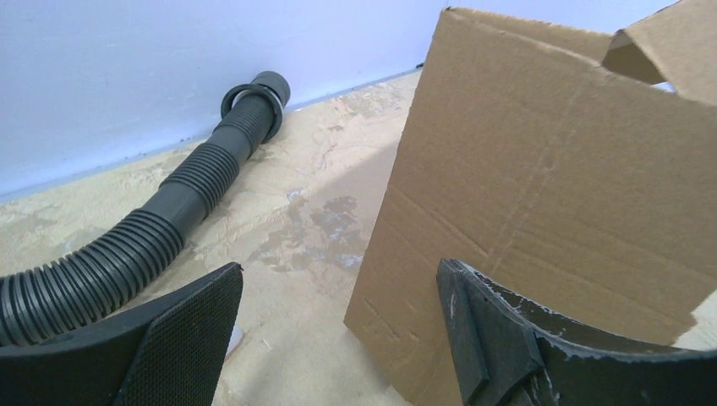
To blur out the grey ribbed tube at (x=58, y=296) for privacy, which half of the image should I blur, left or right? left
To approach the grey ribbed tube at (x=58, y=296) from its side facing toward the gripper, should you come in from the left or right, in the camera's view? right
